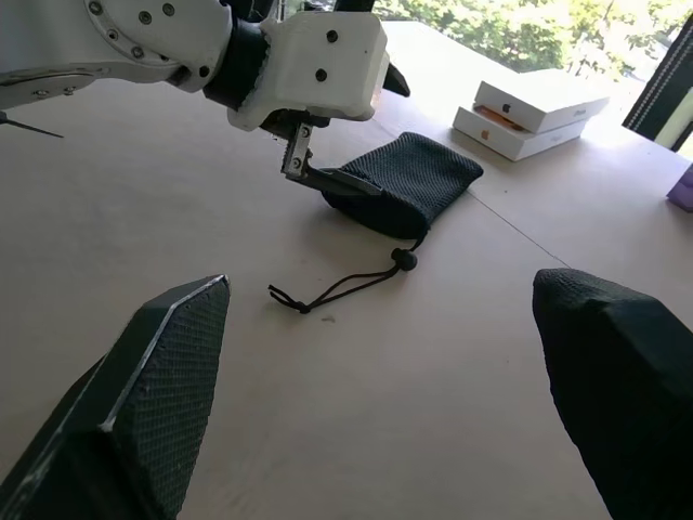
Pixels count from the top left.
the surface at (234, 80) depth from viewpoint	241 millimeters.
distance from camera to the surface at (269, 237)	318 millimeters.
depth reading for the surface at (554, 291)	88 millimeters.
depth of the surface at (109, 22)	200 millimeters.
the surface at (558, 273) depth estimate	92 millimeters.
